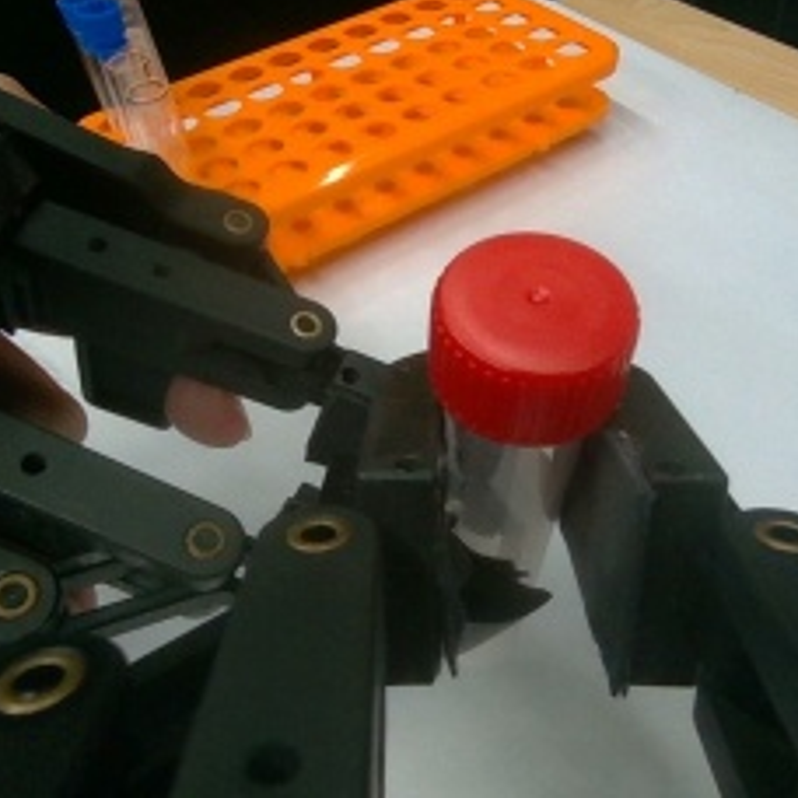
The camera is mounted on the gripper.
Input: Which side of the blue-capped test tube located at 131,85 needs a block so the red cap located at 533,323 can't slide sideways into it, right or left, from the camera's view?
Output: right
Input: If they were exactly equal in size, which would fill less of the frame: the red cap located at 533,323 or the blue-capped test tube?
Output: the blue-capped test tube
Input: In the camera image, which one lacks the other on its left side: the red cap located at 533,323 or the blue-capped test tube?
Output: the blue-capped test tube
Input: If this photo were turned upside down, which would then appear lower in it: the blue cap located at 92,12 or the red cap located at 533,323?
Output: the blue cap
